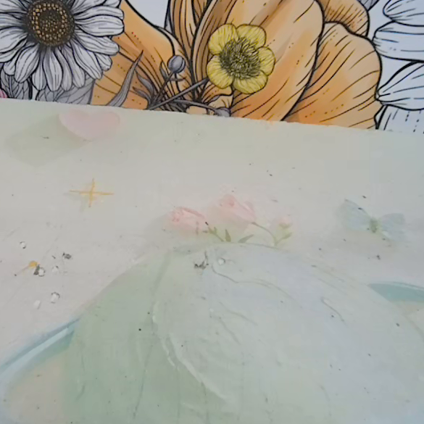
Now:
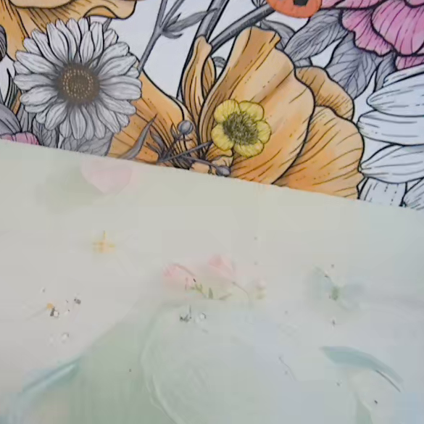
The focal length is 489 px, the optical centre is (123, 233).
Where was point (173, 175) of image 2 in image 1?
[167, 117]
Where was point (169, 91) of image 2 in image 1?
[156, 20]
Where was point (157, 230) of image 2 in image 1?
[155, 174]
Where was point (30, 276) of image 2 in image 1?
[6, 233]
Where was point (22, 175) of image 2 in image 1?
out of view
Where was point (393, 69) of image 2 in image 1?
out of view
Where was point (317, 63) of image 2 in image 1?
out of view
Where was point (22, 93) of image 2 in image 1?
out of view
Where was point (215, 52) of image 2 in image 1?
out of view
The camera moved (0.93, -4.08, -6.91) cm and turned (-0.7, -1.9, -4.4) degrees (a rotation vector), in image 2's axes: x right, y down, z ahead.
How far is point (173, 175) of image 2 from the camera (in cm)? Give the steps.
Match in image 1: (167, 117)
Lens distortion: small, but non-square pixels can throw off triangulation
Depth ≈ 49.7 cm
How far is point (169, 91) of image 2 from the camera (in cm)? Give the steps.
Match in image 1: (156, 20)
Lens distortion: small, but non-square pixels can throw off triangulation
Depth ≈ 48.3 cm
